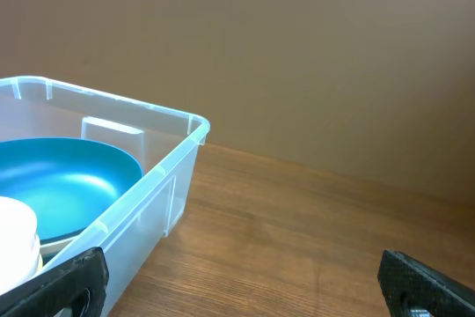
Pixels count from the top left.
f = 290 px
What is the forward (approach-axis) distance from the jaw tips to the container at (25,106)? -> Looks like 30.8cm.
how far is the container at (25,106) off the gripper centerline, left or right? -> 31.1cm to the left, approximately.
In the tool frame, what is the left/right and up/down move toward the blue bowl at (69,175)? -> It's 24.0cm to the left and 10.5cm down.
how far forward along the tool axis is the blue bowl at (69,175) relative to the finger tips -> That'd be 25.5cm.
